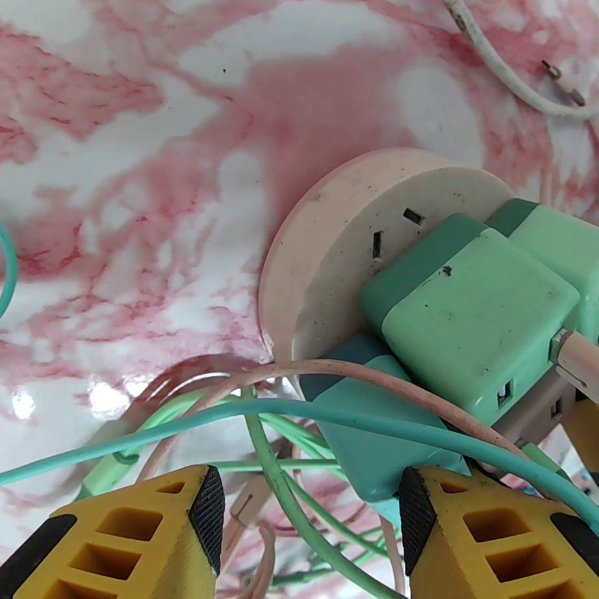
Input: If you start at the socket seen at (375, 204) and move toward the teal plastic plug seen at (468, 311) in the picture, do you go down or up?
Output: down
Input: In the photo, is the socket right or left of the teal plastic plug?
Output: left
